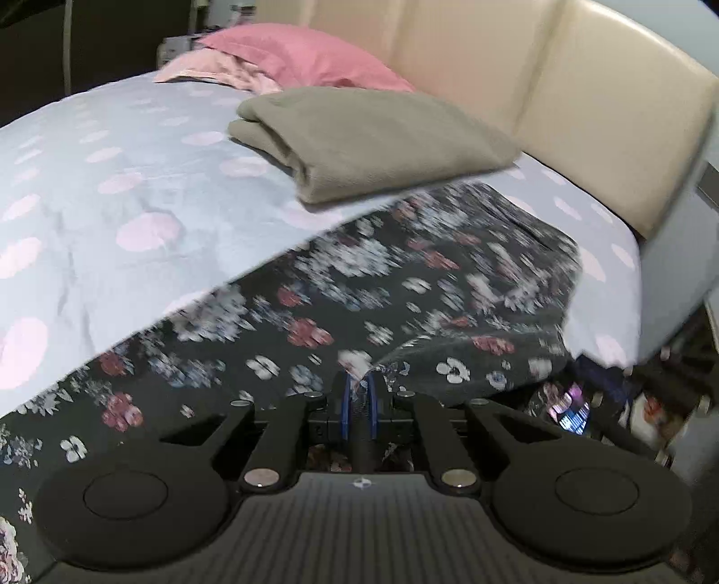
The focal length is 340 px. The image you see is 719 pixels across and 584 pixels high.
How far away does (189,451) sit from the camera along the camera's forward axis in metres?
0.064

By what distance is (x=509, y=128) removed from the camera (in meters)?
0.835

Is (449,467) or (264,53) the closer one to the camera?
(449,467)

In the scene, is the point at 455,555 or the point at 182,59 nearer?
the point at 455,555

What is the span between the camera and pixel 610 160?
0.690 meters

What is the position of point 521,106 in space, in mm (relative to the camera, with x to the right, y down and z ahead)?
(438, -576, 777)

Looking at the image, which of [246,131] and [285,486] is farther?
[246,131]

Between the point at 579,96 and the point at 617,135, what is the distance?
0.488 ft

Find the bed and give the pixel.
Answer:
(113,189)

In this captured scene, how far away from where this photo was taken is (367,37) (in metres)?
0.911

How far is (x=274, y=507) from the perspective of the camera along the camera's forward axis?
5.3 centimetres

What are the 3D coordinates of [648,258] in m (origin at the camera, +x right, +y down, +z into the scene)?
(0.889, -0.153, 0.794)

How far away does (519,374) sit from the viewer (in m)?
0.194

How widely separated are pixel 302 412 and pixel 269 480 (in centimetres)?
3.3

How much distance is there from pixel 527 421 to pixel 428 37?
45.26 inches

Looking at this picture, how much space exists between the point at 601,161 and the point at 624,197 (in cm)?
12.2

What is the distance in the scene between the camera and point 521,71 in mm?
714

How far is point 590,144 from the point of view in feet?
2.318
